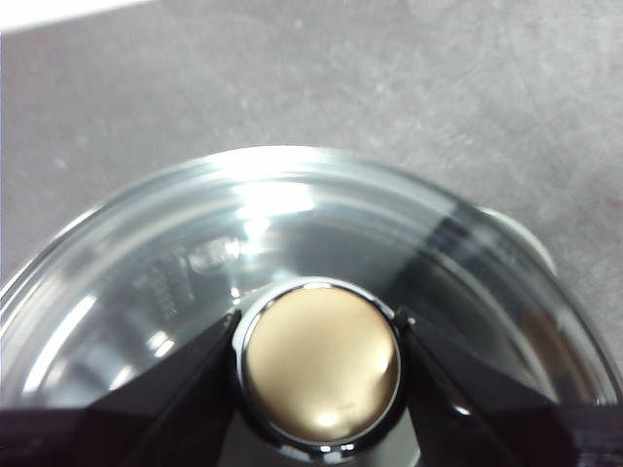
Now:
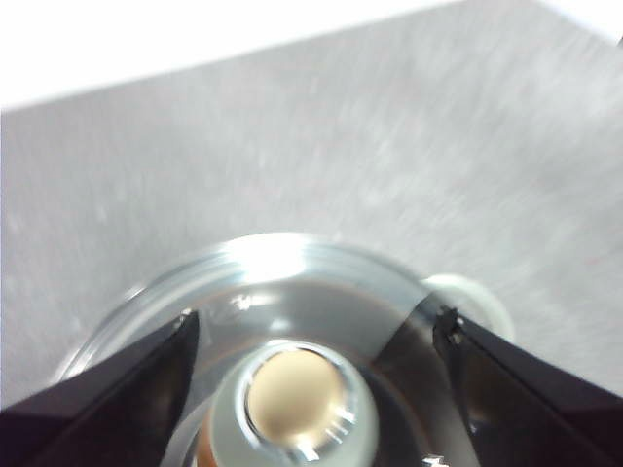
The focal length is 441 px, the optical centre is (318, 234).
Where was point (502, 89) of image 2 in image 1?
[507, 22]
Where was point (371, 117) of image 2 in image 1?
[365, 53]
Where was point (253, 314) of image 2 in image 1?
[244, 259]
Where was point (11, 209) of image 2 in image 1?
out of view
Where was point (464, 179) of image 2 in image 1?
[472, 118]
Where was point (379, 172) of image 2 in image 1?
[377, 112]
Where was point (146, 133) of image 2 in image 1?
[110, 74]
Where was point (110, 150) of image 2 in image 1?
[68, 92]
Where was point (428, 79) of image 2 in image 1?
[426, 12]
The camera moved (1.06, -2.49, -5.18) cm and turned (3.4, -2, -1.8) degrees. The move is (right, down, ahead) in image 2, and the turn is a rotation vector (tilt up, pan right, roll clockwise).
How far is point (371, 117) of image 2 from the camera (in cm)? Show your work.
In image 1: (365, 53)
Lens distortion: small
Without the rotation = (365, 53) rotated by (-3.4, 2, 1.8) degrees = (385, 84)
Disparity in y = 84 - 117 = -33 px
Pixels from centre = 84 - 234 = -150 px
Depth = (focal length × move down - pixels from centre × move ahead) / disparity = (441 × (-2.49) - (-150) × (-5.18)) / (-33) = (-1098.09 - 777) / (-33) = -1875.09 / (-33) = 56.8 cm
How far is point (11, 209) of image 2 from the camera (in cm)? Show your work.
In image 1: out of view, so can't triangulate
Estimated depth ≈ 44.6 cm
